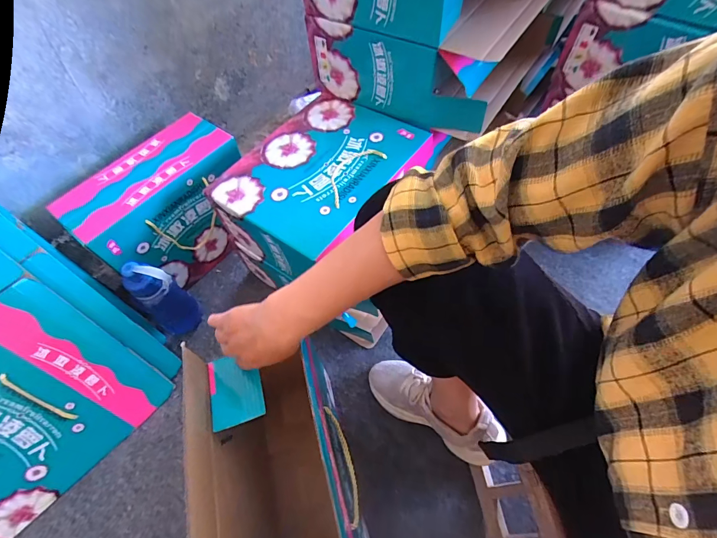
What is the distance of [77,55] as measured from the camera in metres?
0.670

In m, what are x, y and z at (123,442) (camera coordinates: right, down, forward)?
(-0.448, 0.331, 0.695)

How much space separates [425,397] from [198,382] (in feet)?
1.143

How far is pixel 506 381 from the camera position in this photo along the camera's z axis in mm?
429

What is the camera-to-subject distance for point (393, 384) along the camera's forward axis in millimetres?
679

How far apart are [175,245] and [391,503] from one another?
648mm

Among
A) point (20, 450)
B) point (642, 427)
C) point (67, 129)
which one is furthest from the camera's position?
point (67, 129)

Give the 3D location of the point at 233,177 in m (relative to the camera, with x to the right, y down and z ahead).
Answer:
(-0.222, -0.163, 0.648)

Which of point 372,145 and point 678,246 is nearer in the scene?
point 678,246

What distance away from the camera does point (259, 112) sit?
3.623ft

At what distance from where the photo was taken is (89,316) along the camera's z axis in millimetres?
621

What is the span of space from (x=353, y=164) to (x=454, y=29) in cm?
28.5

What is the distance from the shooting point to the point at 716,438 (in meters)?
0.192

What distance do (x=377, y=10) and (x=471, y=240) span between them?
0.471m

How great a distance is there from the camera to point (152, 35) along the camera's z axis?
0.750m

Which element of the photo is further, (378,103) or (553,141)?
(378,103)

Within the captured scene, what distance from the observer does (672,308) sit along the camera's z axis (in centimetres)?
20.5

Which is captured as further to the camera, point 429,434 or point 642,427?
point 429,434

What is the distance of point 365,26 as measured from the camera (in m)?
0.608

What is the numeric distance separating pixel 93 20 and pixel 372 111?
532 millimetres

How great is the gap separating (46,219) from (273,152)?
49.4 centimetres

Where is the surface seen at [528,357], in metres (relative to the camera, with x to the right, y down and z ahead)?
(0.195, 0.101, 0.418)

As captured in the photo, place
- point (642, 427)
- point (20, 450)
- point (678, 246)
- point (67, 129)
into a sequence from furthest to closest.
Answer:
point (67, 129) > point (20, 450) > point (642, 427) > point (678, 246)
